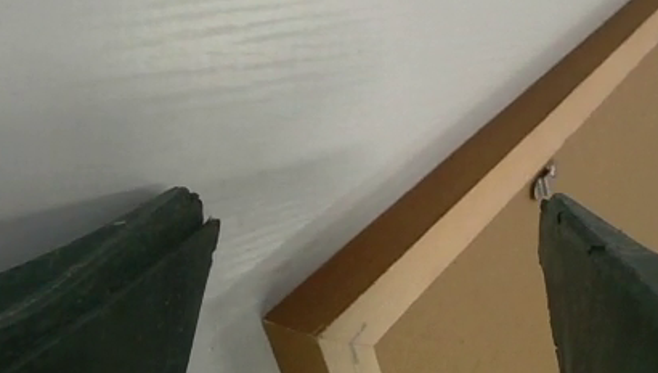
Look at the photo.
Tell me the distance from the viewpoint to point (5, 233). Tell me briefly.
Roughly 13.2cm from the viewpoint.

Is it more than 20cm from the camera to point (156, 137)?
no

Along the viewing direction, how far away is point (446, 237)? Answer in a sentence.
It's 19.9cm away.

